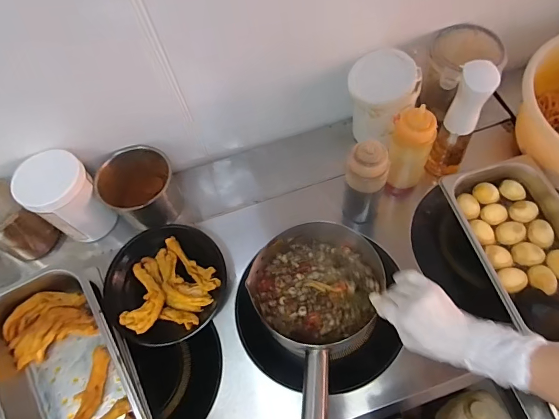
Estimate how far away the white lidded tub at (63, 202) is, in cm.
68.0
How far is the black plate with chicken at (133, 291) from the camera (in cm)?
61.8
